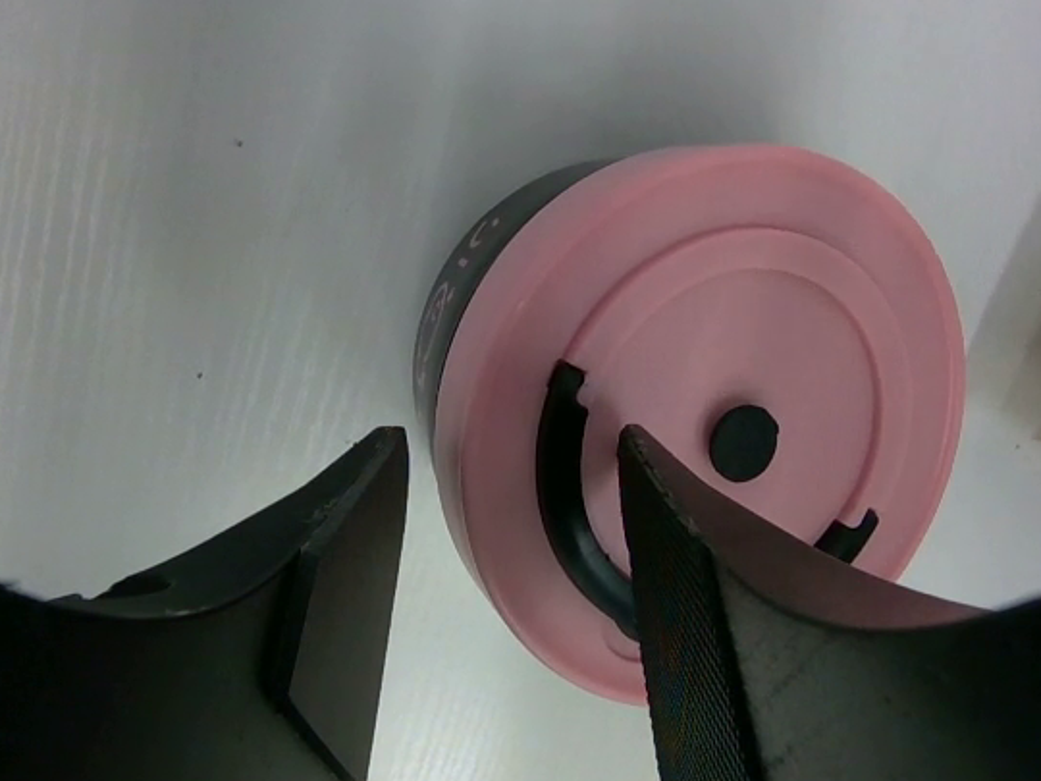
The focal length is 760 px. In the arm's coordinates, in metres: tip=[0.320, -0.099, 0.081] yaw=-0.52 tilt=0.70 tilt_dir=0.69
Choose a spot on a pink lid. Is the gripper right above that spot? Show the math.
Pink lid: pixel (712, 280)
Where the gripper would land: (506, 445)
Gap right in the image ~ 0.042 m
Gap up in the image ~ 0.032 m
Image right, in the arm's axes = (cos(yaw), sin(yaw)) = (cos(-0.52), sin(-0.52)) = (0.868, -0.497)
Image up, in the arm's axes = (-sin(yaw), cos(yaw)) = (0.497, 0.868)
Move = gap right * image right + gap up * image up = 0.042 * (0.868, -0.497) + 0.032 * (0.497, 0.868) = (0.052, 0.007) m
New position = tip + move = (0.320, -0.099) + (0.052, 0.007) = (0.372, -0.092) m
Distance to move = sqrt(0.052**2 + 0.007**2) = 0.052 m
Lined up (within 0.02 m)? 0.052 >= 0.02, so no
